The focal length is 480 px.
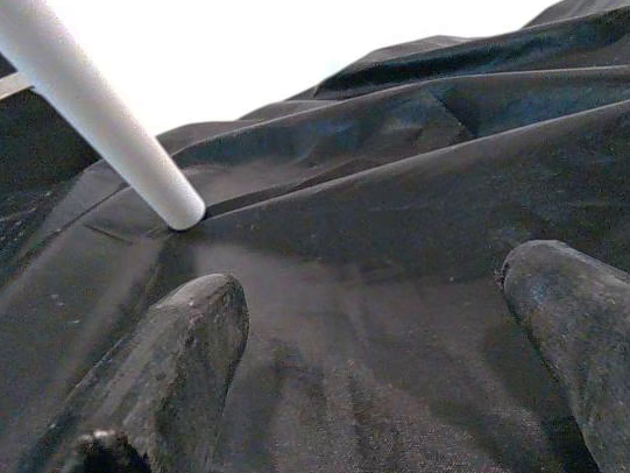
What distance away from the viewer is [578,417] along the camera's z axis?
79mm

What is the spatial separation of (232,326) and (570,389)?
0.063 metres

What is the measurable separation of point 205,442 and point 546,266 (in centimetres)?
6.8

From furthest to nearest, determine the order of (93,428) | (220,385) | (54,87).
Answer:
(54,87) → (220,385) → (93,428)

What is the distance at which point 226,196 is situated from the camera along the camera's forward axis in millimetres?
245

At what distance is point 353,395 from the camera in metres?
0.121

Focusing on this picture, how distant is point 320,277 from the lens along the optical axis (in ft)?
0.538

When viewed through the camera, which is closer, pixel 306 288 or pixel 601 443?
pixel 601 443

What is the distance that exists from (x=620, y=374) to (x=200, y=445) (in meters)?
0.065

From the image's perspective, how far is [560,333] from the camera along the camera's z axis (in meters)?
0.081

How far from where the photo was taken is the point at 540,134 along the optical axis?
163 mm

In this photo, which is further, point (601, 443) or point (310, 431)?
point (310, 431)

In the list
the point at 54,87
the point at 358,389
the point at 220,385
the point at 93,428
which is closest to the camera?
the point at 93,428

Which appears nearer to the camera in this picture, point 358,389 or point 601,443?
point 601,443

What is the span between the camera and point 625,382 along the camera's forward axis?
0.066 metres

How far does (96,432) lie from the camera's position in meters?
0.059

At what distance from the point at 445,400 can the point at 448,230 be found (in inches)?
2.47

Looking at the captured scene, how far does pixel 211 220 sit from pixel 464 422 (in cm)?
14.4

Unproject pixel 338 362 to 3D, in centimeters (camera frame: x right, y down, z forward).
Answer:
(0.7, 3.5, 13.2)

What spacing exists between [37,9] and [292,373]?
0.147 meters

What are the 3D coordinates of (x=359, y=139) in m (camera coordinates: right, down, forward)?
(0.023, -0.050, 0.245)

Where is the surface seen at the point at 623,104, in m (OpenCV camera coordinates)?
(0.106, -0.045, 0.156)

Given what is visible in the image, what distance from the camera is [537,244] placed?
9.5 cm
